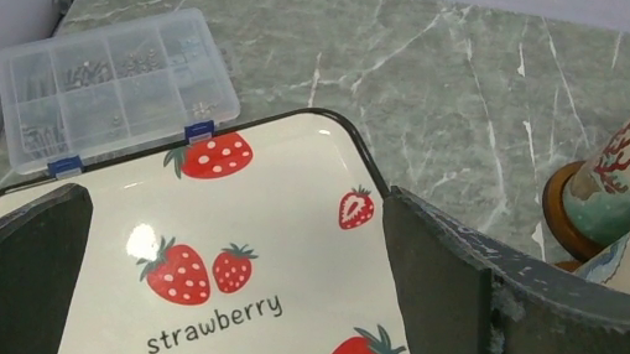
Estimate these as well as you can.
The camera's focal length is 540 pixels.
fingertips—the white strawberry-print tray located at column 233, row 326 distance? 11.9 inches
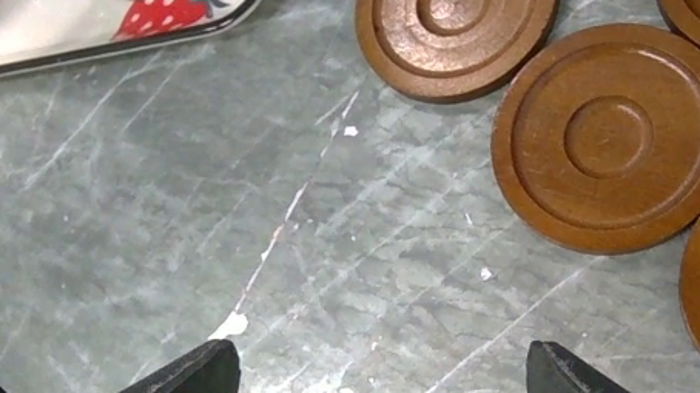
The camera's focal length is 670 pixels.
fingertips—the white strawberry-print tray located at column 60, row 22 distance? 17.1 inches
